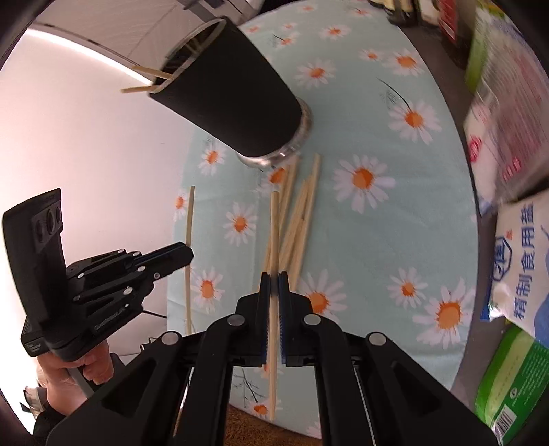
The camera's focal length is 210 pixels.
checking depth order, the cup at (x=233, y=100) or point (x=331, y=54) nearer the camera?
Going with the cup at (x=233, y=100).
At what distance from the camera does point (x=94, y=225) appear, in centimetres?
Roughly 95.2 cm.
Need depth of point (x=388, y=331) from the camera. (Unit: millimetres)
The depth is 157 mm.
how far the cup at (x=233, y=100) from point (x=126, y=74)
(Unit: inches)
About 62.8 in.
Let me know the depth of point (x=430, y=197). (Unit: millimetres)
About 156 mm.
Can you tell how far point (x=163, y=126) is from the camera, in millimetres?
Depth: 1315 mm.
